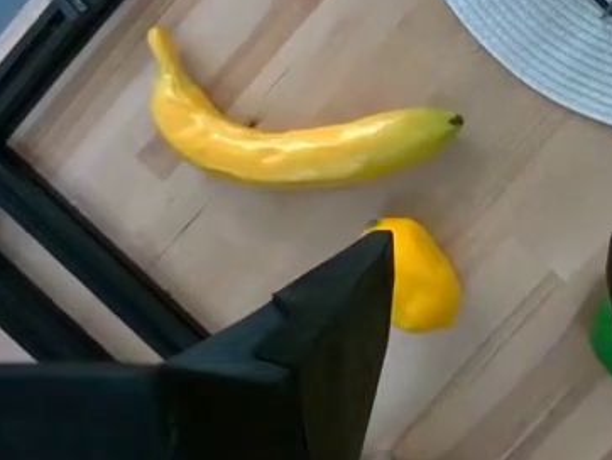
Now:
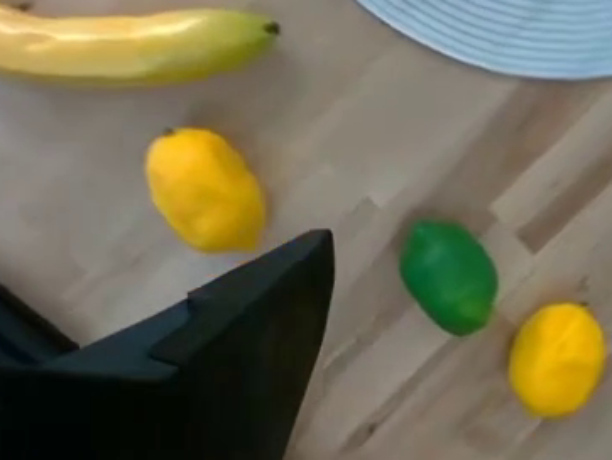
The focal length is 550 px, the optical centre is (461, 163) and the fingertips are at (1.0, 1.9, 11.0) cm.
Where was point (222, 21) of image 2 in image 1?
[413, 119]
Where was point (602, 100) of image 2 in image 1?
out of view
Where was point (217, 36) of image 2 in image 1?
[410, 132]
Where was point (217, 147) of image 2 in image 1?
[414, 234]
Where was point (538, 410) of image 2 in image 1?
out of view
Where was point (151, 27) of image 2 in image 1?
[355, 131]
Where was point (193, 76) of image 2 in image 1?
[390, 171]
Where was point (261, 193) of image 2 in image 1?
[454, 274]
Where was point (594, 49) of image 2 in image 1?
out of view
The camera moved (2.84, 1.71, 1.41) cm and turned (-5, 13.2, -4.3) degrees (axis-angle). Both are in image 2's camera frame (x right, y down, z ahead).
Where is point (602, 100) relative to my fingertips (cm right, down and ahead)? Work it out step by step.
Same point in image 1: out of view, so can't triangulate
Depth by eye ~ 33.8 cm
Right of the camera = (x - centre x) * depth / focal length = (602 - 461) * 33.8 / 550 = 8.7 cm
Down from the camera = (y - centre y) * depth / focal length = (100 - 163) * 33.8 / 550 = -3.9 cm
From the fingertips = (right, down, depth) - fingertips = (8.7, -3.9, 33.8) - (1.0, 1.9, 11.0) = (7.7, -5.8, 22.8) cm
Between the fingers? no
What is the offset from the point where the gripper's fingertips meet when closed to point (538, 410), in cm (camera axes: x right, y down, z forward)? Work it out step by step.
Same point in image 1: out of view, so can't triangulate
Depth by eye ~ 31.7 cm
Right of the camera = (x - centre x) * depth / focal length = (538 - 461) * 31.7 / 550 = 4.4 cm
Down from the camera = (y - centre y) * depth / focal length = (410 - 163) * 31.7 / 550 = 14.2 cm
From the fingertips = (right, down, depth) - fingertips = (4.4, 14.2, 31.7) - (1.0, 1.9, 11.0) = (3.4, 12.3, 20.7) cm
Between the fingers? no
